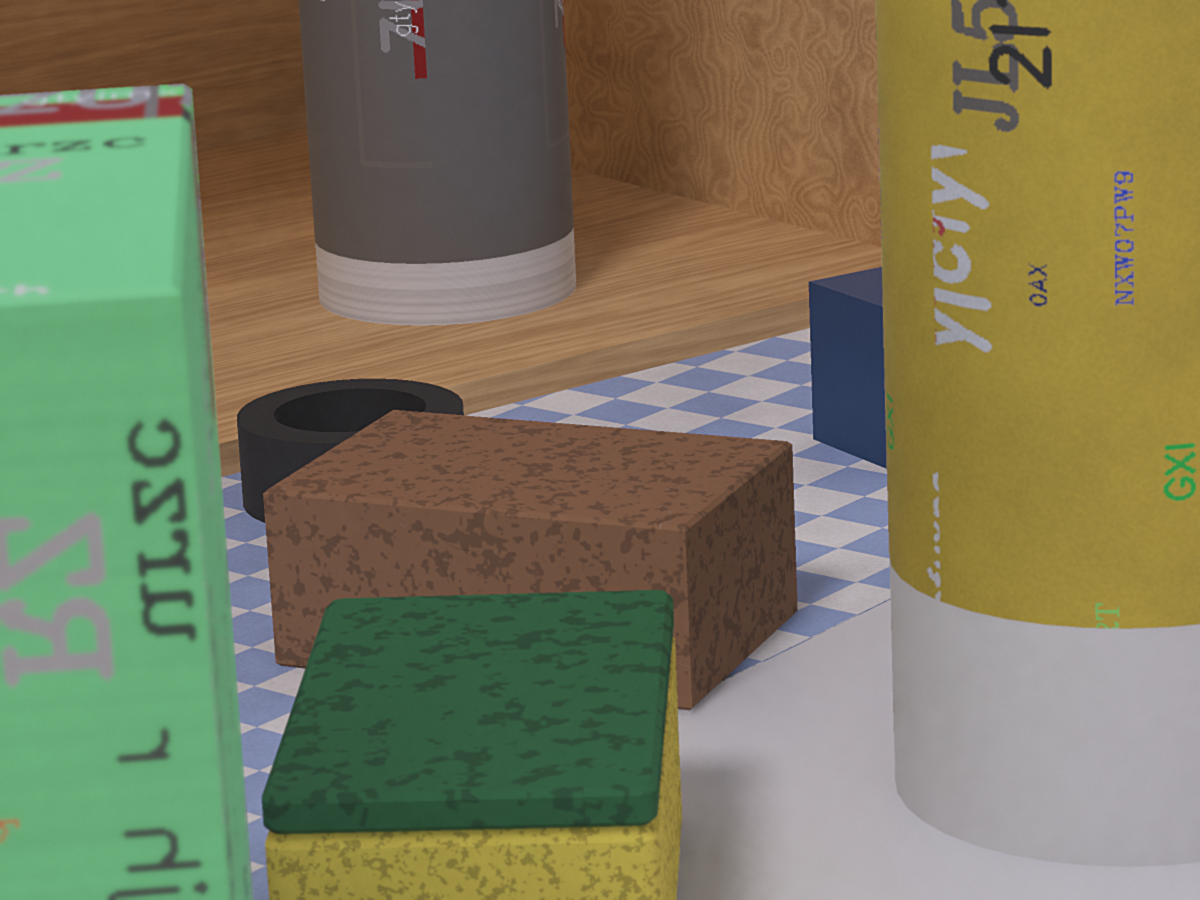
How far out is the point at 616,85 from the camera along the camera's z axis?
1053mm

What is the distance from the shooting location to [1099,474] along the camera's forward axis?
0.603 metres

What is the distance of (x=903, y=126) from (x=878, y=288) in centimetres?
22.2

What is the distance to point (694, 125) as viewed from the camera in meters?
1.029

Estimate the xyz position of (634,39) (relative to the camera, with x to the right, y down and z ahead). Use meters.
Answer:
(0.009, -0.109, 1.042)

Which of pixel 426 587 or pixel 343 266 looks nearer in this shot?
pixel 426 587

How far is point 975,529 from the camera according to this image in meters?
0.616

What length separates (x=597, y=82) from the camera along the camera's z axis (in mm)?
1059

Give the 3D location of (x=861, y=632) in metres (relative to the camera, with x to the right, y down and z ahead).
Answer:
(0.049, 0.034, 0.731)

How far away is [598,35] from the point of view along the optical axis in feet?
3.459

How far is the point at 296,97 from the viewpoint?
44.88 inches

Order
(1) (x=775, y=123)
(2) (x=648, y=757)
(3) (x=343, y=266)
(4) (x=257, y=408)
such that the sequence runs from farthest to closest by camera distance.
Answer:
1. (1) (x=775, y=123)
2. (3) (x=343, y=266)
3. (4) (x=257, y=408)
4. (2) (x=648, y=757)

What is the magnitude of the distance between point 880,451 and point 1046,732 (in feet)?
0.703

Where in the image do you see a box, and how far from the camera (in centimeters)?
(542, 527), 69.6 centimeters

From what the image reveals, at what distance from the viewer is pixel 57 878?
0.360 m

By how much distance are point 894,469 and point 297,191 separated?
0.457m

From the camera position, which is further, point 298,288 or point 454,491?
point 298,288

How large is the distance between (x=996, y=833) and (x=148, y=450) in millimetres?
304
